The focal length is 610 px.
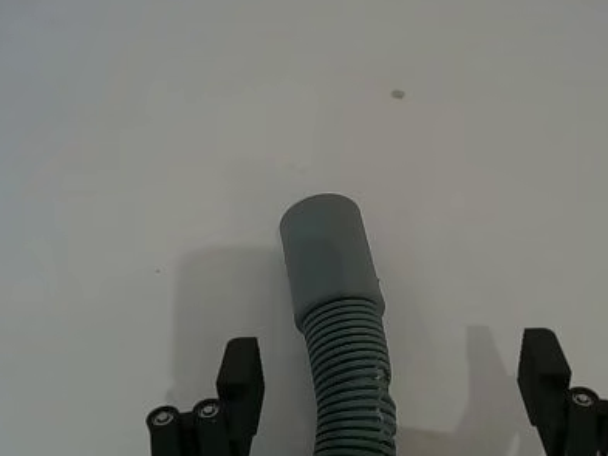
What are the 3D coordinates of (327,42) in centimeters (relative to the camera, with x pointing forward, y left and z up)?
(27.6, -1.1, 8.2)

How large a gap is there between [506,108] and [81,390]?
0.650 ft

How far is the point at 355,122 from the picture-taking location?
0.826 ft

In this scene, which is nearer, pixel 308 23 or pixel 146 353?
pixel 146 353

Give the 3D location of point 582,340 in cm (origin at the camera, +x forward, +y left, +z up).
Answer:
(18.3, -8.8, -3.6)

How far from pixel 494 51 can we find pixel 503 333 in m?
0.153

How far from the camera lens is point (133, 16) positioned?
0.278 metres

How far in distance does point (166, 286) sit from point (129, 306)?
1.3cm

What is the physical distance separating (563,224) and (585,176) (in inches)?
1.14

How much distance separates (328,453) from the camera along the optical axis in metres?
0.151

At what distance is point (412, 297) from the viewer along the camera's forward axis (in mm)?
199

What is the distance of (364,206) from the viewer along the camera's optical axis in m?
0.227

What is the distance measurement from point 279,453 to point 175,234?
0.088 metres

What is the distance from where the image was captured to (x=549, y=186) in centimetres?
22.9

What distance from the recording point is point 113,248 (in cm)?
21.5

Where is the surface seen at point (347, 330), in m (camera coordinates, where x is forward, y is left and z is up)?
(0.162, -0.012, -0.027)

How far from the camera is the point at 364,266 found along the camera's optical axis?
16.9 cm

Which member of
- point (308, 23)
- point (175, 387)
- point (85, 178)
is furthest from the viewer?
point (308, 23)

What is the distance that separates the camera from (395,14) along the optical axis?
294 millimetres

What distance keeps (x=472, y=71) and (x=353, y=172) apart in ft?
0.276

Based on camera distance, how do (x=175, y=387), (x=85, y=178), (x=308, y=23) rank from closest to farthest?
(x=175, y=387), (x=85, y=178), (x=308, y=23)

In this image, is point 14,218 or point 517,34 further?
point 517,34

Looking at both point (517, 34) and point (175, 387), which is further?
point (517, 34)
